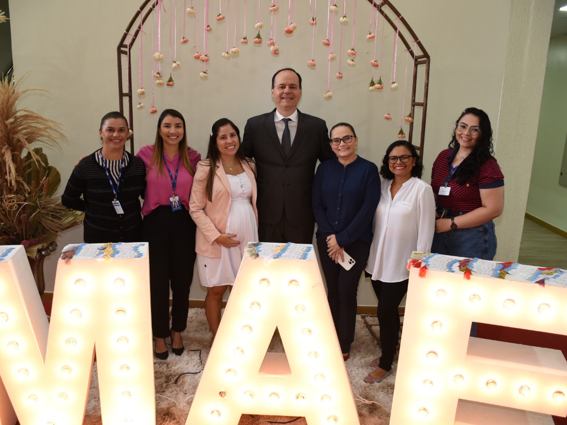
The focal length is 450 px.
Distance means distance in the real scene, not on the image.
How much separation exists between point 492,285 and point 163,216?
6.18 ft

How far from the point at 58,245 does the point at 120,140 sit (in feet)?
5.39

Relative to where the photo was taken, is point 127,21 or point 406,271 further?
point 127,21

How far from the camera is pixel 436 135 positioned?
3512 mm

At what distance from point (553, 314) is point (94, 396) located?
2363 mm

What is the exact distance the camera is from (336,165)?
2.78 metres

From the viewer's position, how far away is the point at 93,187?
260cm

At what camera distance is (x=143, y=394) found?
196cm

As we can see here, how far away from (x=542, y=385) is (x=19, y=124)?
307 cm

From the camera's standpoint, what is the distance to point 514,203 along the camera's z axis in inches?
142

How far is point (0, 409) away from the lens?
2049 mm

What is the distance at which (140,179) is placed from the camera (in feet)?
8.87

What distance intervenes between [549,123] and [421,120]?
5.37 meters

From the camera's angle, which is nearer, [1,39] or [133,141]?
[133,141]

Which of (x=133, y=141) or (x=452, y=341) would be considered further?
(x=133, y=141)

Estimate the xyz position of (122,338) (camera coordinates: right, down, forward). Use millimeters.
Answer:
(-688, 538, 1920)

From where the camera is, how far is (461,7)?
3305 mm

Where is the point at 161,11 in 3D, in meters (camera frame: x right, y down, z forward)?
(-0.89, -1.48, 3.29)

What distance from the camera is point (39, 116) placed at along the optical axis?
2818 mm

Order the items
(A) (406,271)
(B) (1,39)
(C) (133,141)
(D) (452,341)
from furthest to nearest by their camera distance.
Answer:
(B) (1,39) → (C) (133,141) → (A) (406,271) → (D) (452,341)

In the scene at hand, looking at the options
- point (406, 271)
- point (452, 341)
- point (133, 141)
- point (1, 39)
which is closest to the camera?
point (452, 341)

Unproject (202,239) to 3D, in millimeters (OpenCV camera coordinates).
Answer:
(-515, 171, 2859)

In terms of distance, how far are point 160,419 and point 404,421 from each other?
4.09ft
